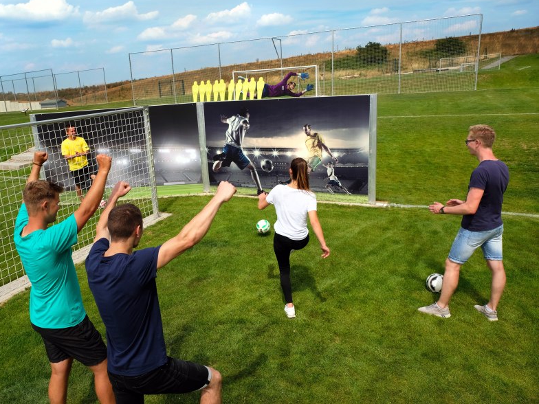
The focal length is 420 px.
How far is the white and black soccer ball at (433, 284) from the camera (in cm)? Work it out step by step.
Edge pixels: (434, 273), (434, 293)
Physical size ≈ 30.2 cm
Size in the image = 293 − 273 = 20 px
Distance = focal length × physical size ÷ size in the image = 420 × 30.2 ÷ 20 = 634.2 cm
